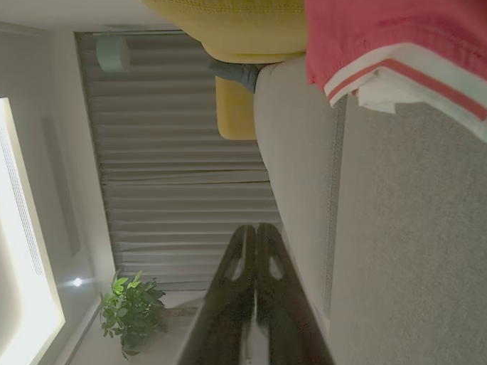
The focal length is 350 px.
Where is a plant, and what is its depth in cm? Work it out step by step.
Location: (131, 310)
Endpoints: (103, 332), (158, 288)
Size in the image = √((158 - 103)² + (332 - 288)²) = 70 px
True size ≈ 74.4 cm
Distance from the camera = focal length · true size / size in the image = 350 · 74.4 / 70 = 372.0 cm
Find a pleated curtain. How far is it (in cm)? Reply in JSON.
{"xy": [181, 193], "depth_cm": 396.5}
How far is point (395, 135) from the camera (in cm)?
25.1
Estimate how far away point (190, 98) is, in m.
3.581
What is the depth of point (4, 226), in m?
2.890
